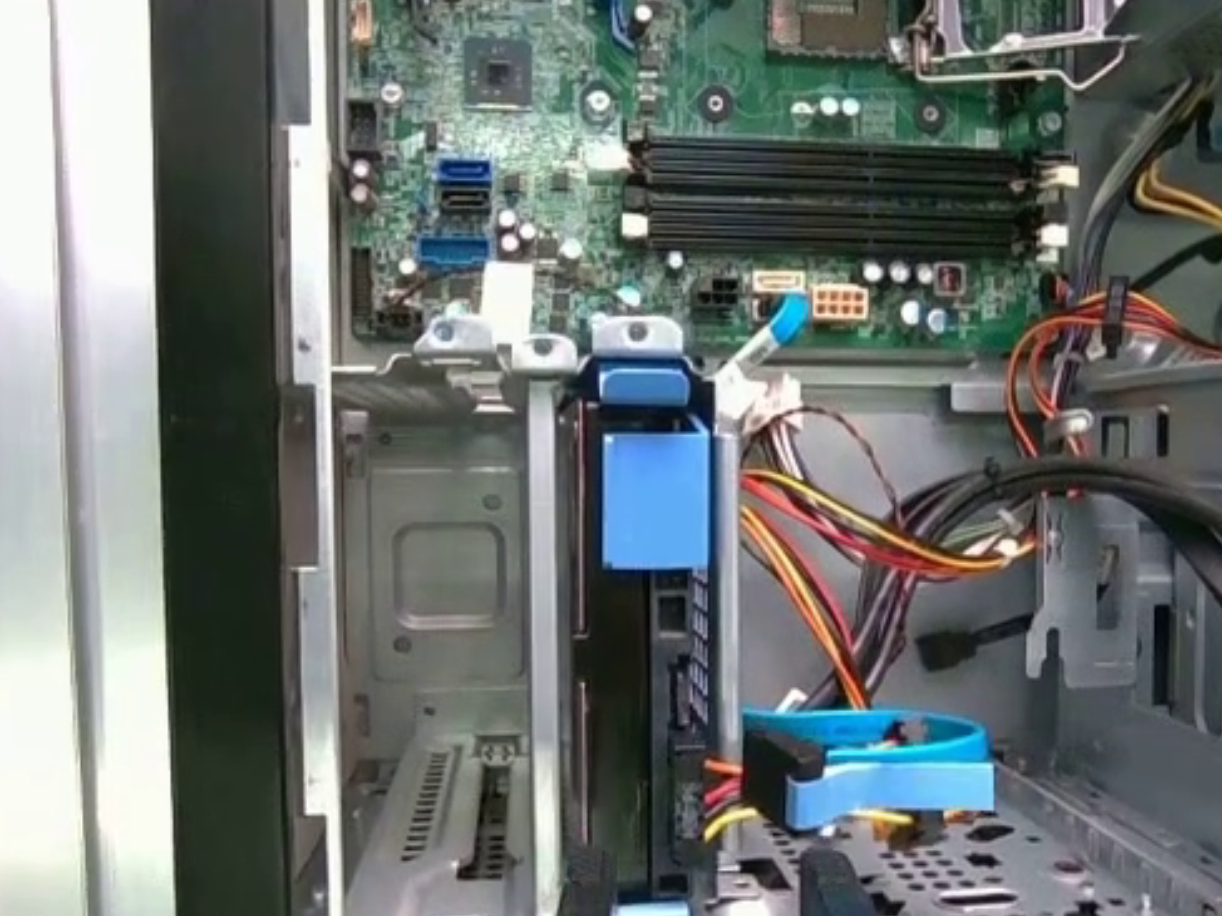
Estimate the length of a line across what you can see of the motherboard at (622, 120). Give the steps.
Physical size ≈ 24.1 cm
Edges: (342, 120), (1065, 120)
Apparent size = 1065 - 342 = 723 px
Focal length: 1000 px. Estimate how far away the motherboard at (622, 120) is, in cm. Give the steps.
Distance = focal length * physical size / apparent size = 1000 * 24.1 / 723 = 33.3 cm
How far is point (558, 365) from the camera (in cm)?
18.5
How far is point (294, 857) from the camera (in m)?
0.172
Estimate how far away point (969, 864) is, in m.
0.271
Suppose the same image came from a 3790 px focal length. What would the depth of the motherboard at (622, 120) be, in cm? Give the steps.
Distance = focal length * physical size / apparent size = 3790 * 24.1 / 723 = 126.3 cm
